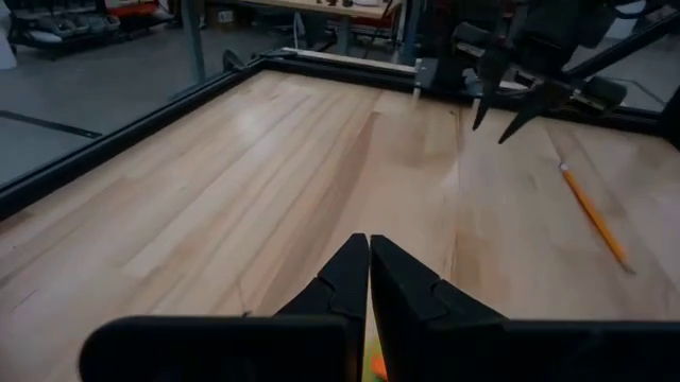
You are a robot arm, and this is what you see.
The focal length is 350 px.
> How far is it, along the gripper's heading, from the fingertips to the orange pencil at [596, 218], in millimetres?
239 millimetres
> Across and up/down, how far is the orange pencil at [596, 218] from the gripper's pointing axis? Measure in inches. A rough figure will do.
right by 10 inches, then down by 4 inches
